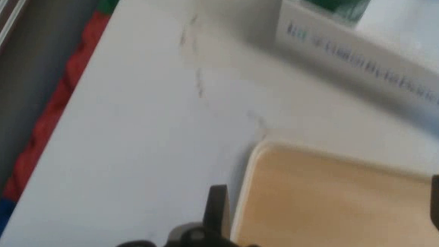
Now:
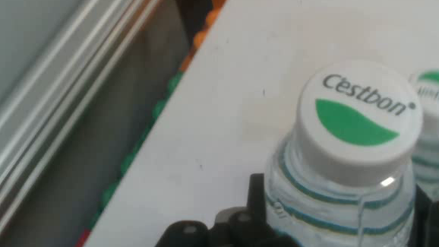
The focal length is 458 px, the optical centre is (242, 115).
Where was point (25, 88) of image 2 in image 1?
out of view
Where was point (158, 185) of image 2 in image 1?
out of view
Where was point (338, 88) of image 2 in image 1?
out of view
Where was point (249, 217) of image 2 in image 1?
on the gripper
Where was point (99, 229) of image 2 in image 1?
out of view
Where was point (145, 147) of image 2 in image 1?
out of view
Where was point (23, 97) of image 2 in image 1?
out of view
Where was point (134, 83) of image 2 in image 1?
out of view
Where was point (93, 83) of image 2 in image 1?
out of view
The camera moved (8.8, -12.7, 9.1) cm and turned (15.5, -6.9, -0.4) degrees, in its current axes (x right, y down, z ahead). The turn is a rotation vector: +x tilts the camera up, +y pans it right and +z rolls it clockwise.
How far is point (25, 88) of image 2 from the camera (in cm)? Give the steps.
Match in image 1: out of view, so can't triangulate
Estimated depth ≈ 55.4 cm
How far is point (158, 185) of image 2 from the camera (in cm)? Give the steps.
Match in image 1: out of view, so can't triangulate
Estimated depth ≈ 43.0 cm
